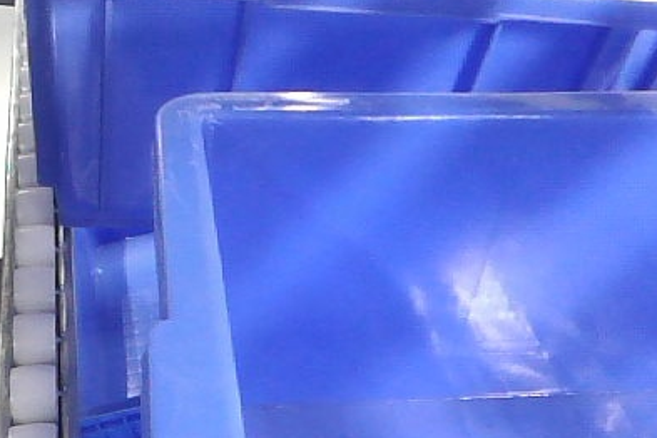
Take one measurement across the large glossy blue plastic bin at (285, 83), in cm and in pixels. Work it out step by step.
Actual size ≈ 32.3 cm
Edges: (34, 83), (611, 83)
Size in pixels = 611 − 34 = 577 px
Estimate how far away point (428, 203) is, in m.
0.35
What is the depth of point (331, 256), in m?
0.36
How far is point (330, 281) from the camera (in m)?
0.37
